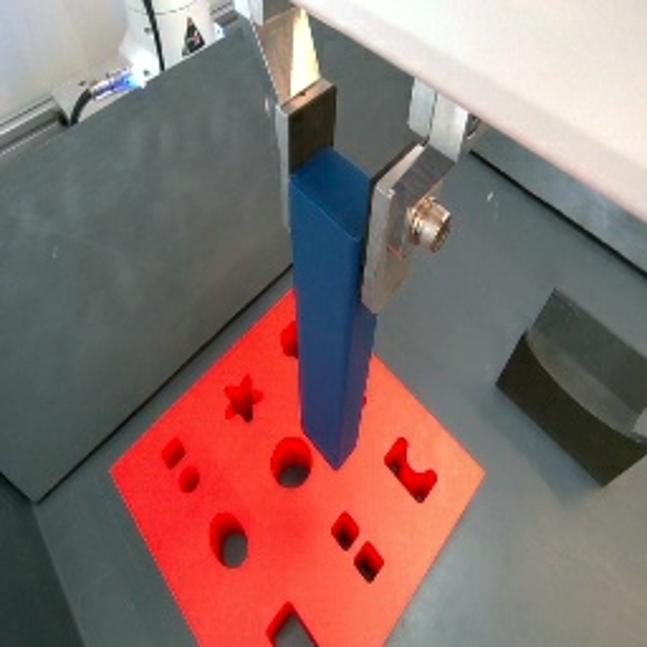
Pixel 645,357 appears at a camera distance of 393 millimeters.
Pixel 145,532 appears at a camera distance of 315 millimeters.
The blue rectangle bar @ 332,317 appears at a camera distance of 161 millimeters.
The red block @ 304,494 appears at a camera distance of 327 millimeters.
